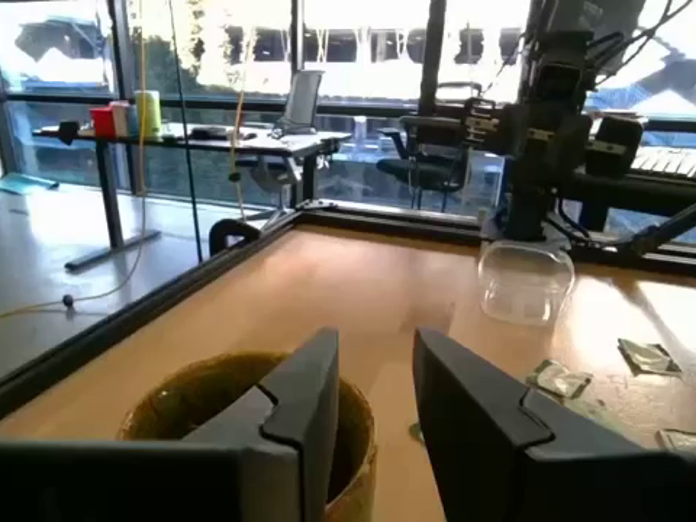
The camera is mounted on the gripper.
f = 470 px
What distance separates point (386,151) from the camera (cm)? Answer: Looks like 252.1 cm.
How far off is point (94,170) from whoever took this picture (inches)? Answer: Close to 131.7 in.
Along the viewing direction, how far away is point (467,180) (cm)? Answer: Somewhere near 197.5 cm.
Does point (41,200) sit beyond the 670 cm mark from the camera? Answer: no
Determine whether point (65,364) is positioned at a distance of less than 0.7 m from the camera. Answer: yes
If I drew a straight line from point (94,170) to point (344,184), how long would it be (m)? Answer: About 1.982 m.
